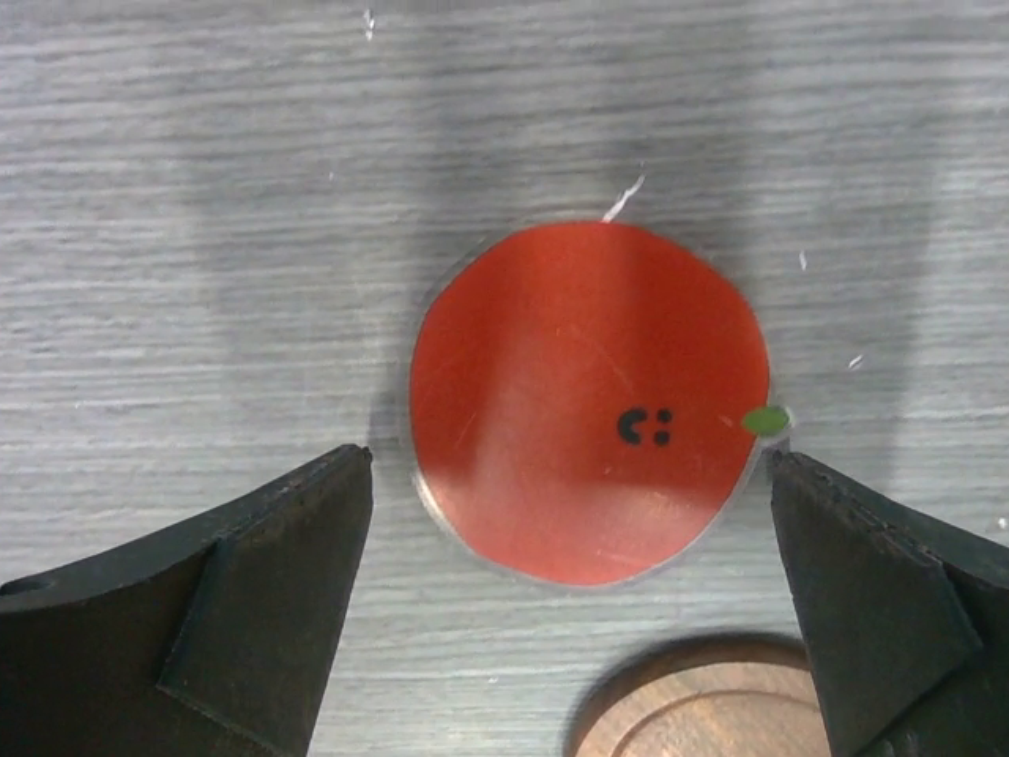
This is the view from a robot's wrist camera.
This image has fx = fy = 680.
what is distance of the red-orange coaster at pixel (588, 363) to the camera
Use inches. 5.6 inches
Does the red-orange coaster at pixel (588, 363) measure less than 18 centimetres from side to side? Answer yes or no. yes
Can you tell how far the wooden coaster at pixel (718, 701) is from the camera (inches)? 6.7 inches
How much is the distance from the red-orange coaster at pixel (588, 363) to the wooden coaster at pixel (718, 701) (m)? 0.093 metres
